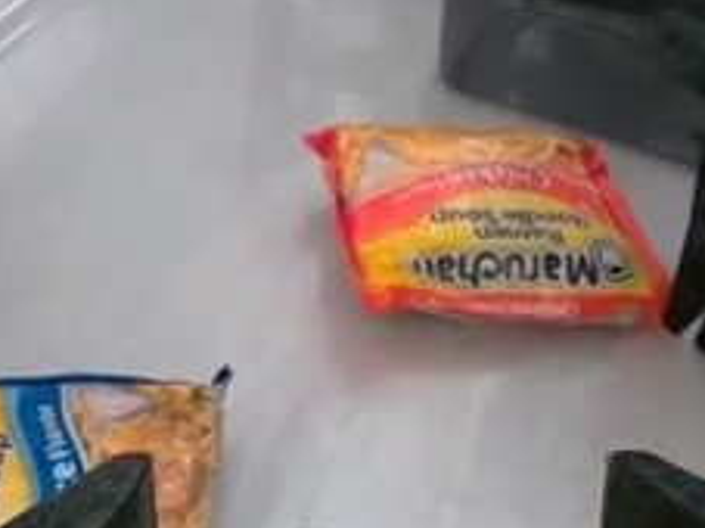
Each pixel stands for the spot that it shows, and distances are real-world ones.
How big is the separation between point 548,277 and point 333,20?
0.275 meters

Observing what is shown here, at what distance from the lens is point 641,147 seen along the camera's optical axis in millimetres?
537

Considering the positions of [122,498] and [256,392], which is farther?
[256,392]

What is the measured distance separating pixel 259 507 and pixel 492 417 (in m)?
0.099

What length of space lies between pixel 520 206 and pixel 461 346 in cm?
6.1

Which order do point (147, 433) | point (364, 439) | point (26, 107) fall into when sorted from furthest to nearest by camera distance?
point (26, 107)
point (364, 439)
point (147, 433)

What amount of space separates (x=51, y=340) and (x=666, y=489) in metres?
0.325

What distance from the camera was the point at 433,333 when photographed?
41.2 cm

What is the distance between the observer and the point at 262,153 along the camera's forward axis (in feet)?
1.635

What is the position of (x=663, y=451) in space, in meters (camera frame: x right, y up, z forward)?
(0.115, -0.070, 0.377)

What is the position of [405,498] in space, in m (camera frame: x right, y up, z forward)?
(0.018, -0.082, 0.346)

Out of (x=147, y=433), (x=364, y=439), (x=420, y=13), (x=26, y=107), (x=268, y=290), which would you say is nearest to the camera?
(x=147, y=433)

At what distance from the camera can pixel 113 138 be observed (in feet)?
1.617

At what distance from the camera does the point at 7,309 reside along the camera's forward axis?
394 mm

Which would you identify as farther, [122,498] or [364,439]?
[364,439]

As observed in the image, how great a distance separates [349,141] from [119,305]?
12.7 cm

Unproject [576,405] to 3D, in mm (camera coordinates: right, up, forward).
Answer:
(86, -55, 390)

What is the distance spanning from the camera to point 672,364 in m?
0.414

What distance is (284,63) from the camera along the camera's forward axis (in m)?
0.568

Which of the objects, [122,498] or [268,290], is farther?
[268,290]

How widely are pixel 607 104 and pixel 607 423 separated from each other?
208mm

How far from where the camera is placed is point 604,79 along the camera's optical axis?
0.524 meters

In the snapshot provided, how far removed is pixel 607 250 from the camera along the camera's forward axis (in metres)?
0.410
